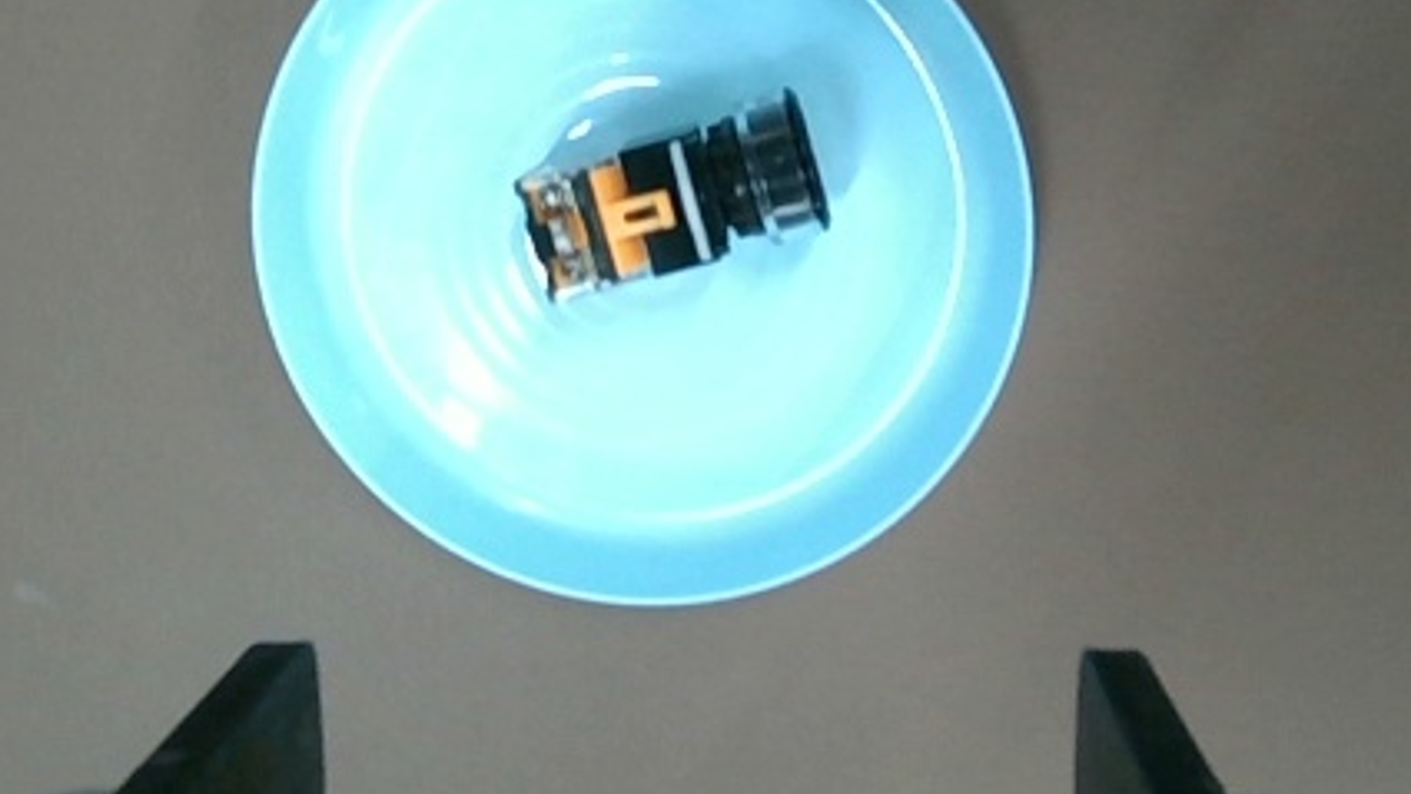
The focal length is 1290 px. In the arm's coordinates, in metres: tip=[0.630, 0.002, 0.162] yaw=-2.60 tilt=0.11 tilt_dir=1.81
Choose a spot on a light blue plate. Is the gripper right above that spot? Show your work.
Light blue plate: pixel (705, 433)
Spot straight below the gripper: (757, 358)
Offset right in the picture ~ -0.014 m
Offset up in the picture ~ -0.020 m
Picture right, in the arm's axes = (cos(yaw), sin(yaw)) = (cos(-2.60), sin(-2.60)) = (-0.857, -0.516)
Picture up, in the arm's axes = (-sin(yaw), cos(yaw)) = (0.516, -0.857)
Move = offset right * picture right + offset up * picture up = -0.014 * (-0.857, -0.516) + (-0.020) * (0.516, -0.857) = (0.002, 0.024) m
New position = tip + move = (0.630, 0.002) + (0.002, 0.024) = (0.632, 0.026) m
Distance to move = sqrt(0.002**2 + 0.024**2) = 0.024 m
Lined up (within 0.02 m)? 0.024 >= 0.02, so no
